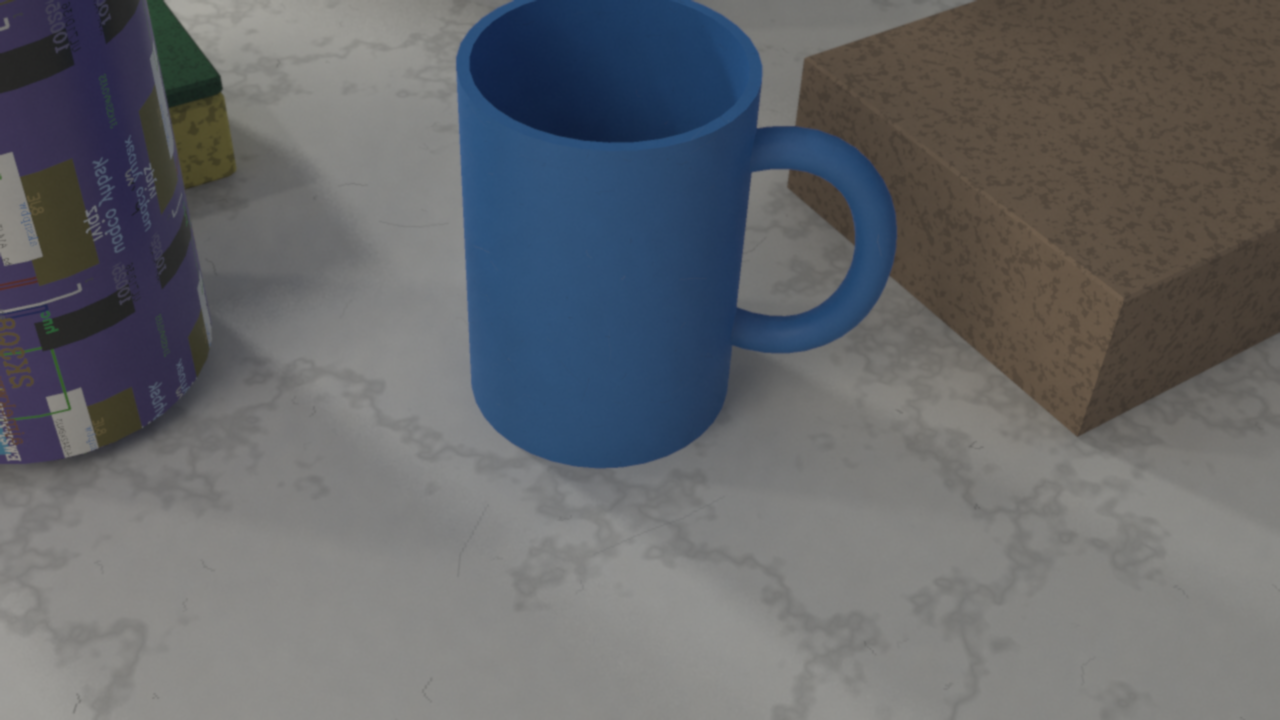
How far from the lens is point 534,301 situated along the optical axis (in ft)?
1.157

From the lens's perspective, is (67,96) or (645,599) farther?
(645,599)

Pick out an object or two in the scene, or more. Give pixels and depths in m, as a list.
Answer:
- mug (628, 224): 0.333 m

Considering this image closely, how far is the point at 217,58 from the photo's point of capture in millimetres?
517

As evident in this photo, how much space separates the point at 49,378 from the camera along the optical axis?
0.355m

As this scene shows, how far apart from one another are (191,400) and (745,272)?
16.0 cm

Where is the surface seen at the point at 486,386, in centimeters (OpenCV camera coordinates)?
(-3.9, 0.7, 38.7)

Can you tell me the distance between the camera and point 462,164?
0.353m

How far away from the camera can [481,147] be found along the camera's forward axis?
13.20 inches

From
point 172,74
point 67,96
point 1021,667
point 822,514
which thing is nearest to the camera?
point 67,96

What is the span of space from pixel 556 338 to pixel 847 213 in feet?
0.430

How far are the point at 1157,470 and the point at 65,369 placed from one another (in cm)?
27.3

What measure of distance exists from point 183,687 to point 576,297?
122 mm

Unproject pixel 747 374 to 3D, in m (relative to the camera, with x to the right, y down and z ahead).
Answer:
(0.029, 0.004, 0.413)

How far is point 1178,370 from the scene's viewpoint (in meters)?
0.410

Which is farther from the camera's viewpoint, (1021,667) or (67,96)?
(1021,667)

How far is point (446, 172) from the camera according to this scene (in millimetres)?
475

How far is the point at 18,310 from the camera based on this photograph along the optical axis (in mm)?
340
